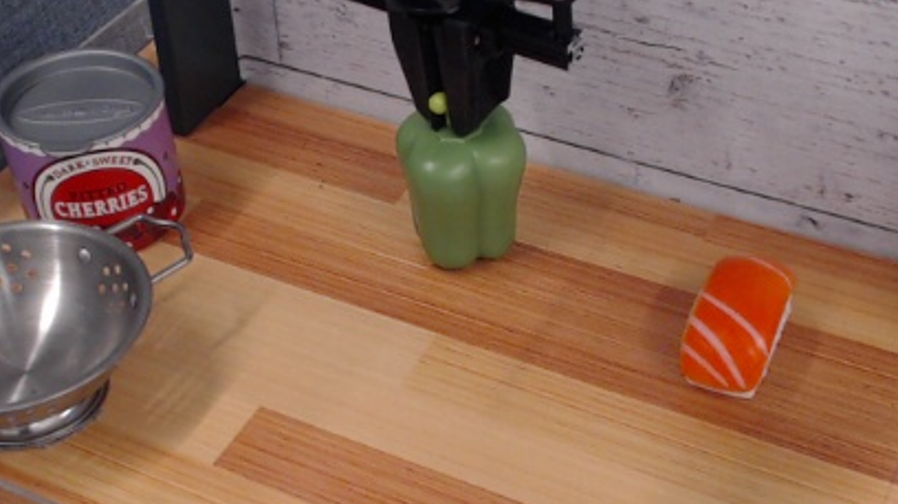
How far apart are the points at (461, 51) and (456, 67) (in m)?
0.008
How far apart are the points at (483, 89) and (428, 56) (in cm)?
2.5
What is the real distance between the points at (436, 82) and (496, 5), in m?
0.045
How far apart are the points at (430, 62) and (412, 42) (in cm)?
1.3
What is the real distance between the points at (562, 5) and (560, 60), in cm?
2.1
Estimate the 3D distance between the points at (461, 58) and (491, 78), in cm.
2.8
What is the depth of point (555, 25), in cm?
43.2
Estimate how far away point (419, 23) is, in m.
0.460
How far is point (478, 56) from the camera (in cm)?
45.1
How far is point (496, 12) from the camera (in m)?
0.449
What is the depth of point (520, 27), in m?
0.443
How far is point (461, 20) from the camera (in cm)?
44.4
